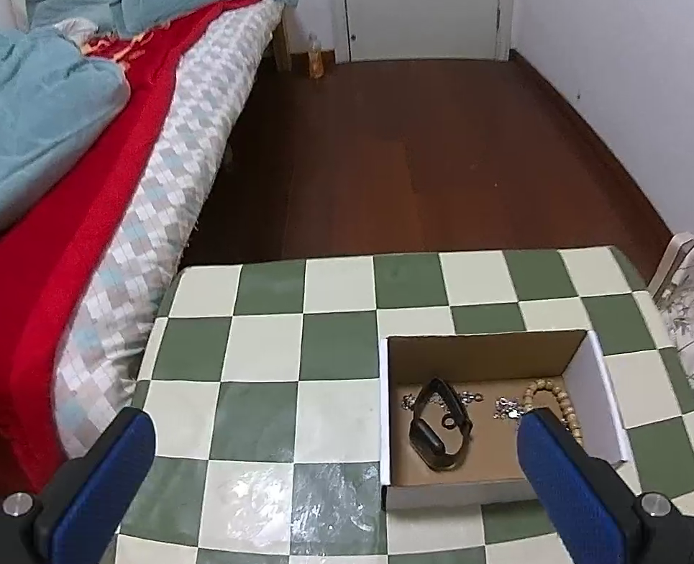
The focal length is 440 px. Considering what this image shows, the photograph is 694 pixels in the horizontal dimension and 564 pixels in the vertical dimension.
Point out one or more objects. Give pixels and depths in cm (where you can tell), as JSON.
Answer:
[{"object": "wooden floor", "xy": [402, 152], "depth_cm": 148.5}, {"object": "black watch band", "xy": [438, 433]}, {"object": "green-and-cream checkered table", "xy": [293, 512], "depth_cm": 31.9}, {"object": "wooden bead bracelet", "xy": [564, 404]}, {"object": "open cardboard box", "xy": [610, 404], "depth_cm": 28.5}, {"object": "bed", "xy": [77, 167], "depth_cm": 62.6}]

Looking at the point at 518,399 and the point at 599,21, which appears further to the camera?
the point at 599,21

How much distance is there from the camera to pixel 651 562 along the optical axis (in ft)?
0.162

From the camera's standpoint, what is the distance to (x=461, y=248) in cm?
115.0

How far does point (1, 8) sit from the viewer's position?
1.524 m

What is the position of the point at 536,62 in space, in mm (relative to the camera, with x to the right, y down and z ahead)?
(927, -1061, 1806)

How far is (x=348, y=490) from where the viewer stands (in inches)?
12.97

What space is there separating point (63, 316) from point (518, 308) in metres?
0.497

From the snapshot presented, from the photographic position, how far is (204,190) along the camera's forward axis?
0.707m

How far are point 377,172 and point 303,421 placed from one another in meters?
1.147

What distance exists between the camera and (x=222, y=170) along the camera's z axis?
1.476 metres

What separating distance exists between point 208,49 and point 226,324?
93.8 centimetres

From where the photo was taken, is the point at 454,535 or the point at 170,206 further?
the point at 170,206

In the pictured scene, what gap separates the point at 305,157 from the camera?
4.927 feet

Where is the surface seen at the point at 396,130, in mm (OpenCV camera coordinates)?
(190, -571, 1593)

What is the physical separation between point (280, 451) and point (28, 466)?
0.343 meters

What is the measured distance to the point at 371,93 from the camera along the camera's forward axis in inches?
72.13
